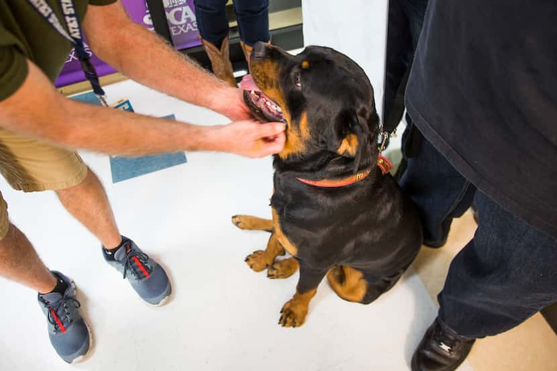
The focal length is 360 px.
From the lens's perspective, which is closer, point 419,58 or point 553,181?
point 553,181

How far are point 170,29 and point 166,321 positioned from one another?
258cm

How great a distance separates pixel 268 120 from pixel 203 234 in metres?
1.05

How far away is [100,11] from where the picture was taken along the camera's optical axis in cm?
137

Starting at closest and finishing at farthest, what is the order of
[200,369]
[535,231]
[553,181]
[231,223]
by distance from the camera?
[553,181] → [535,231] → [200,369] → [231,223]

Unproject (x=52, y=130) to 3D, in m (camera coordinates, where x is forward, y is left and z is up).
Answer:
(0.95, 0.59, 0.14)

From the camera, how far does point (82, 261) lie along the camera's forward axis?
7.09ft

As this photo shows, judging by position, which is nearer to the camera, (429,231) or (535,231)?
(535,231)

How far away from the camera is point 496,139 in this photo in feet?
3.27

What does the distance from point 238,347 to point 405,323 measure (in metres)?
0.88

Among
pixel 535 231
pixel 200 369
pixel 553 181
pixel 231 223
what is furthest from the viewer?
pixel 231 223

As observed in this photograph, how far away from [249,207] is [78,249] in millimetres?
1076

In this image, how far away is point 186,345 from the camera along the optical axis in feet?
6.07

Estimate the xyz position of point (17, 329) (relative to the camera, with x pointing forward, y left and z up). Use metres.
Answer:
(1.92, 1.39, -0.77)

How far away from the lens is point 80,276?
6.90 feet

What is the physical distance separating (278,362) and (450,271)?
936 millimetres

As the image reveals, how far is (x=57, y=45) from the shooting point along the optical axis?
3.69 feet

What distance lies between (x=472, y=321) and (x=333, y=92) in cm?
117

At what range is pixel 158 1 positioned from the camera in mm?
3004

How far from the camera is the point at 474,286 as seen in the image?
1.46 metres

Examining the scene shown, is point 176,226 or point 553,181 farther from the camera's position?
point 176,226

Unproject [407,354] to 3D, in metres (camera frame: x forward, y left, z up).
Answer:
(1.82, -0.65, -0.85)

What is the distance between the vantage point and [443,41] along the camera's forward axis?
3.53 ft
